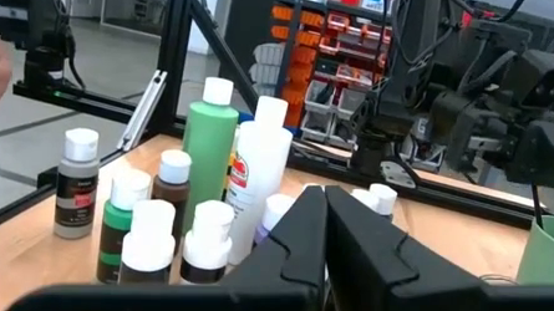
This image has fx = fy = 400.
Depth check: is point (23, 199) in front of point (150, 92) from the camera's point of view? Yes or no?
Yes

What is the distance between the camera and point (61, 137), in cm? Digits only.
272.1

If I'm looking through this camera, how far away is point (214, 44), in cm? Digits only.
64.6

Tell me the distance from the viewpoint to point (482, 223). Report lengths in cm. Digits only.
64.1

